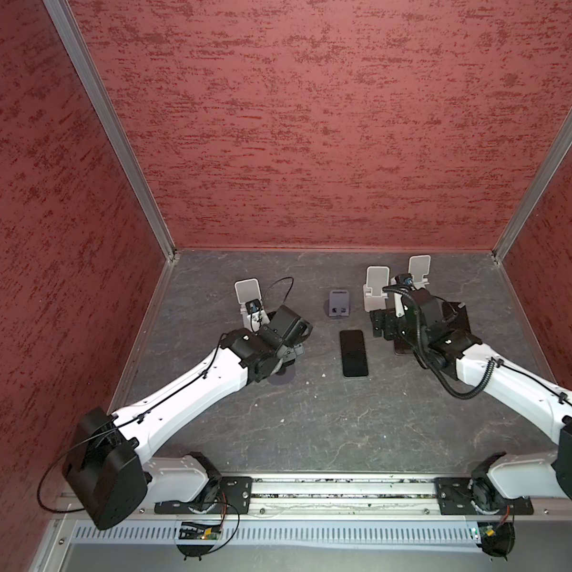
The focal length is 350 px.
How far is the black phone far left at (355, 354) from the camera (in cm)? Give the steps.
Opposite edges: (355, 333), (355, 376)
Physical size ≈ 12.6 cm
Size in the image = 376 - 333 = 43 px
Depth = focal length × physical size / size in the image = 350 × 12.6 / 43 = 102.6 cm
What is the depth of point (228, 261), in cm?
120.7
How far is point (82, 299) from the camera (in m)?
0.818
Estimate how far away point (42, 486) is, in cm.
39.9
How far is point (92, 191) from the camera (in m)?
0.847
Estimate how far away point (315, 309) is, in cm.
107.5
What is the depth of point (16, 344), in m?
0.641
